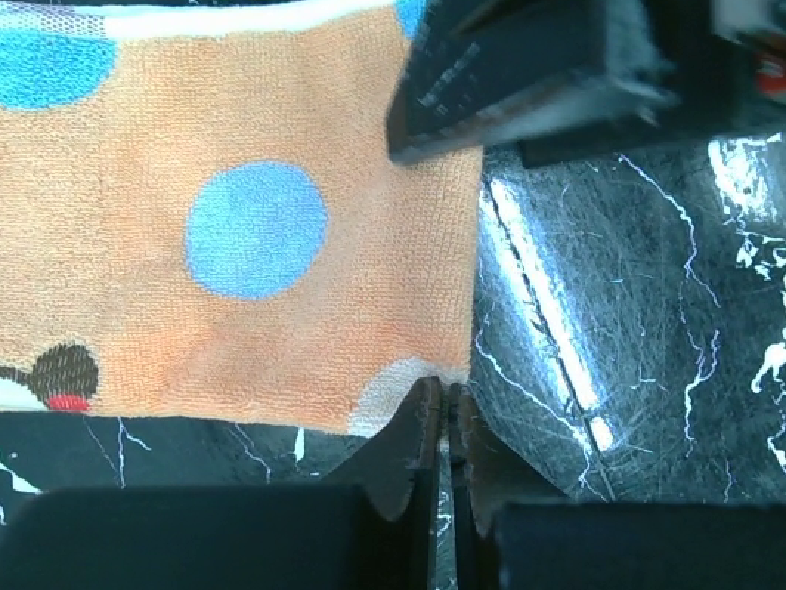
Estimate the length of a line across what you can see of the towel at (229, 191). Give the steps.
True span ≈ 12.3 cm
Edges: (229, 9), (229, 419)
Span in the image = 419 − 9 = 410 px
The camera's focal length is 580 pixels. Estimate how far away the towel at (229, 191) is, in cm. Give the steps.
Depth = focal length × true span ÷ span in the image = 580 × 12.3 ÷ 410 = 17.4 cm
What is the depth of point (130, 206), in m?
0.174
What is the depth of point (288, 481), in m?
0.217
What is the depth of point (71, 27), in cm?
16.3
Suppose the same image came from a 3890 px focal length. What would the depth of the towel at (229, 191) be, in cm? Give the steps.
Depth = focal length × true span ÷ span in the image = 3890 × 12.3 ÷ 410 = 116.7 cm
